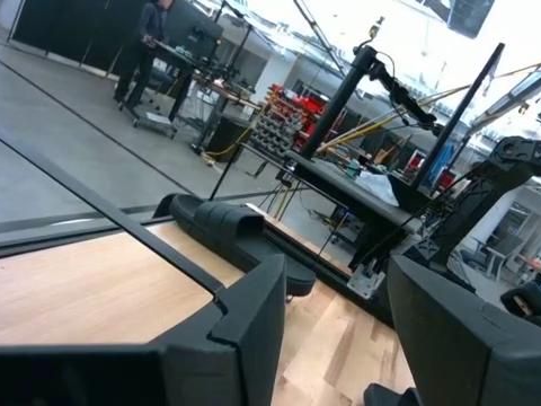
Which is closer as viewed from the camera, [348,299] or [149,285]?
[149,285]

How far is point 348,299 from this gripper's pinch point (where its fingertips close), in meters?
0.67

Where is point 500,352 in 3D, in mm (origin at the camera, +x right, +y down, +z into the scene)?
(35, 23, 52)

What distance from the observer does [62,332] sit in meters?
0.29

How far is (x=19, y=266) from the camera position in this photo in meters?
0.34

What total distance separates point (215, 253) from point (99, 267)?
18.1cm

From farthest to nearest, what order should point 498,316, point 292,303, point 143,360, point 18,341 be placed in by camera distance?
point 292,303 > point 18,341 > point 498,316 > point 143,360

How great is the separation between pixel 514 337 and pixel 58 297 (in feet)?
1.15

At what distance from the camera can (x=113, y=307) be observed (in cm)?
34.4

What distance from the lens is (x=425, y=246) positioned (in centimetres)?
66.1

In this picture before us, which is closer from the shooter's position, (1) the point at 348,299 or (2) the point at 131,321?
(2) the point at 131,321

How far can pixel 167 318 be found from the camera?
363 millimetres

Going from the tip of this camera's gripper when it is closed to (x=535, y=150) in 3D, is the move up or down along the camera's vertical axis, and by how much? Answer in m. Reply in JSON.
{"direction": "up", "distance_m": 0.108}

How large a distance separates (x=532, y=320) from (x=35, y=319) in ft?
1.72

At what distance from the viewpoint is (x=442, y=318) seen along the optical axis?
0.225 feet

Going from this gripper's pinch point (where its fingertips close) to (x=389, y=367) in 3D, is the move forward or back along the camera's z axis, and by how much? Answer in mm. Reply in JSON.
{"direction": "forward", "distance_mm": 464}

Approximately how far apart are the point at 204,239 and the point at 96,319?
0.758 ft

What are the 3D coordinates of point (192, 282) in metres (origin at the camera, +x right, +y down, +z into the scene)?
(-0.092, 0.095, 0.445)

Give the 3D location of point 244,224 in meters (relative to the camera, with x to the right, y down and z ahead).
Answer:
(-0.042, 0.036, 0.611)

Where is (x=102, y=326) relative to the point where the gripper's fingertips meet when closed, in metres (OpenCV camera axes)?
(-0.160, 0.083, 0.209)

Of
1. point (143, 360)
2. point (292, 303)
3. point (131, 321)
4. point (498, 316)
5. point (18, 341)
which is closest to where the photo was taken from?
point (143, 360)

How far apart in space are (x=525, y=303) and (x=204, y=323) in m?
0.51

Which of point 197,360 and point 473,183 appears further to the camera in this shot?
point 473,183

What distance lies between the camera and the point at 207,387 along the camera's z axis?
0.05m

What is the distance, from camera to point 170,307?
38.0 centimetres

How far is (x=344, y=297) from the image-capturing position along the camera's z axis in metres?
0.74

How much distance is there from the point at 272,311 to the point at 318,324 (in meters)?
0.54
